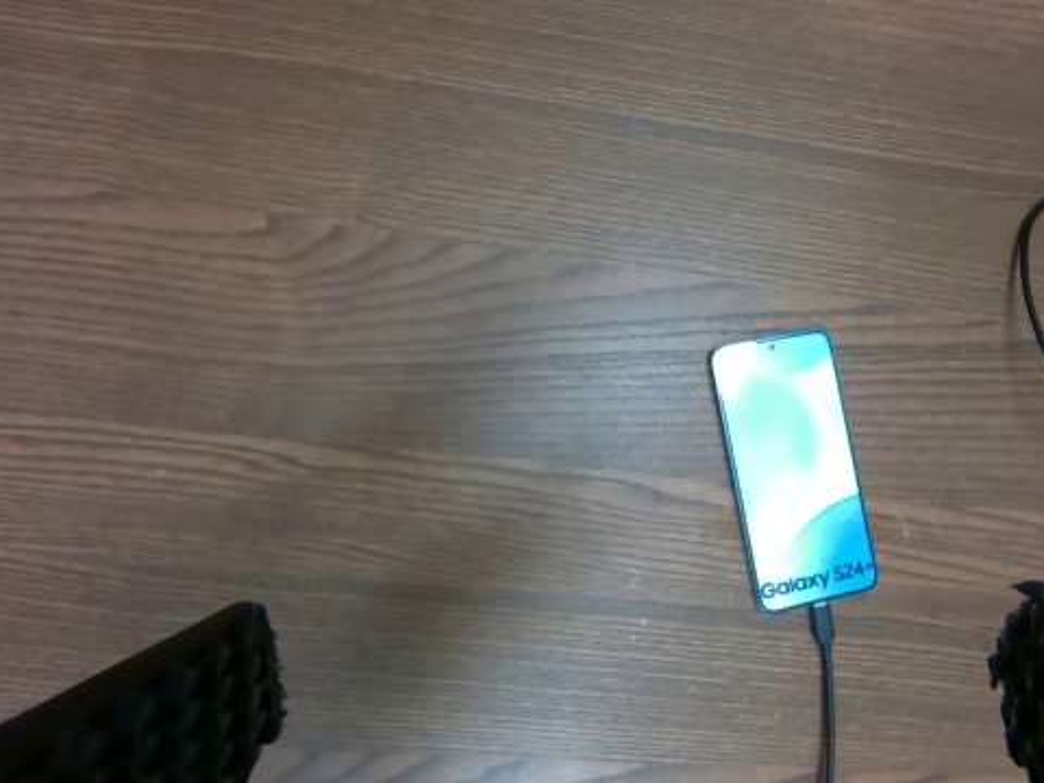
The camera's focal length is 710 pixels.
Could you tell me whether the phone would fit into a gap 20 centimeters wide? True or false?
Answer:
true
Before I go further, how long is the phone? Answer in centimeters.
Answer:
Probably 15.7 centimeters.
